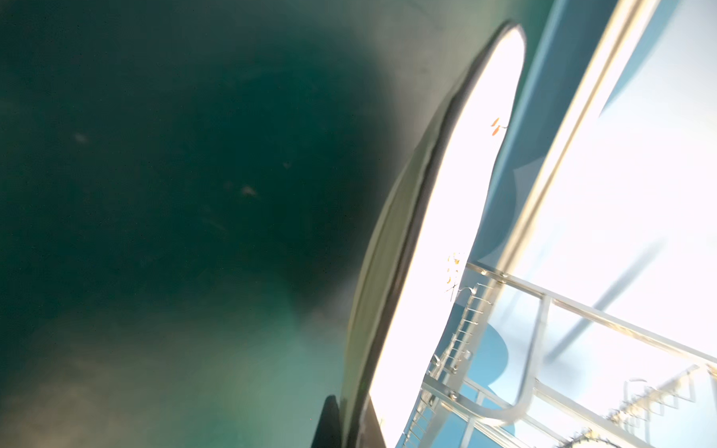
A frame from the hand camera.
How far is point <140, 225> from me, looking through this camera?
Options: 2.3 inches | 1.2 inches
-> 2.3 inches
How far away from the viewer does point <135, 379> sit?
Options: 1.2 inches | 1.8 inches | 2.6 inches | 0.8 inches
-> 2.6 inches
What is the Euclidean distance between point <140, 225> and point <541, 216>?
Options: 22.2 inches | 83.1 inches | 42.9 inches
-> 22.2 inches
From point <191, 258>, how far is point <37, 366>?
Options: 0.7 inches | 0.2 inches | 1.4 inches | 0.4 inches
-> 1.4 inches
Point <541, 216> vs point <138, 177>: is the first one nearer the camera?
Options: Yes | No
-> No
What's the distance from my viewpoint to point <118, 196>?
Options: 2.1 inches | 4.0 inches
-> 2.1 inches
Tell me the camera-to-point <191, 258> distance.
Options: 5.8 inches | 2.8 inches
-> 2.8 inches
